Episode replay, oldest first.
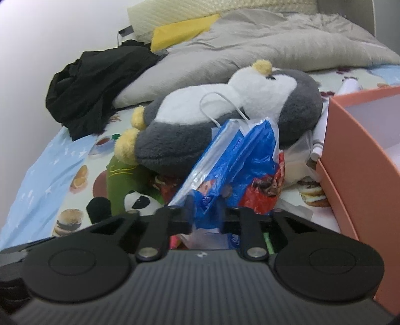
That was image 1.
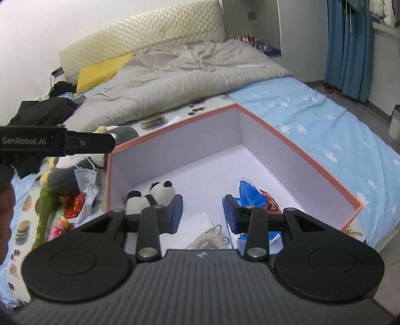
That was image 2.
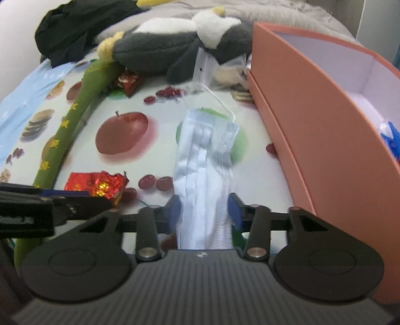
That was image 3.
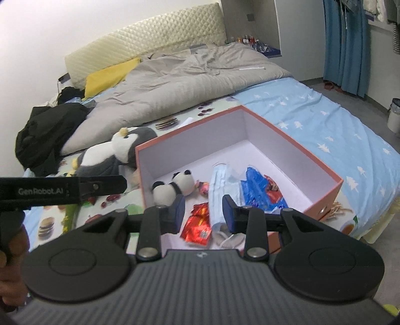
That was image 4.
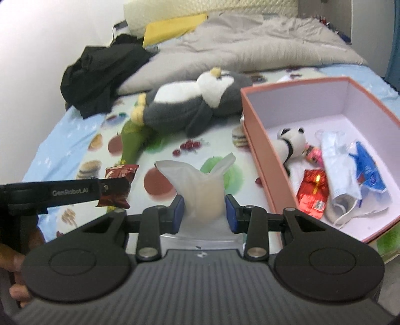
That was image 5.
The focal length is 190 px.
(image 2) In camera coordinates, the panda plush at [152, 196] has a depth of 13 inches.
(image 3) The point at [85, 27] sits 18 inches from the camera.
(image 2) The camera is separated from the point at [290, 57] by 62 inches.
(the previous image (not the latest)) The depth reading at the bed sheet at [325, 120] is 21 inches.
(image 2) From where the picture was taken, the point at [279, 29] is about 54 inches away.
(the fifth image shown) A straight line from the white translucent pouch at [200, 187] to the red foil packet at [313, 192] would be 9 inches long.
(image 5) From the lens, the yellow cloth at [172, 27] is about 56 inches away.
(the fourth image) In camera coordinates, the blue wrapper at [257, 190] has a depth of 13 inches.
